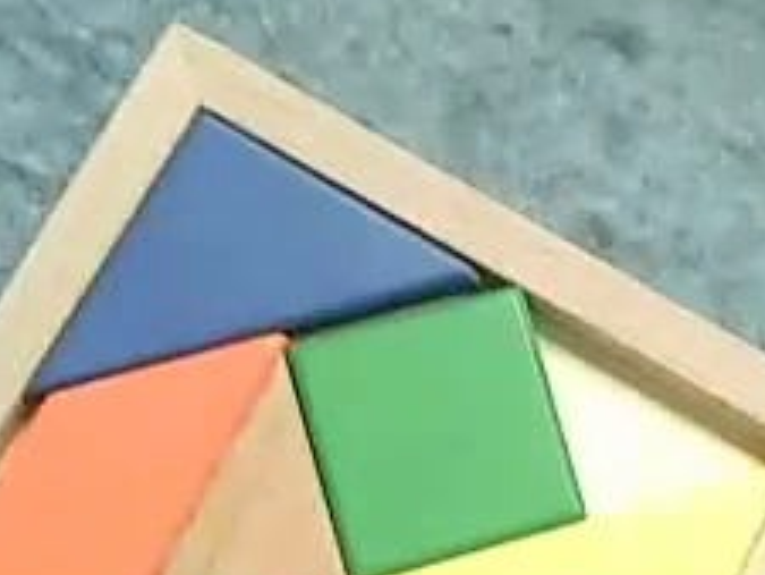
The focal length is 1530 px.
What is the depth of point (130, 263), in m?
0.222
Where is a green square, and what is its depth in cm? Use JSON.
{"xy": [430, 406], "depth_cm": 22.3}
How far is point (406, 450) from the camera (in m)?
0.221
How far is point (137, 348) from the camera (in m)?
0.221
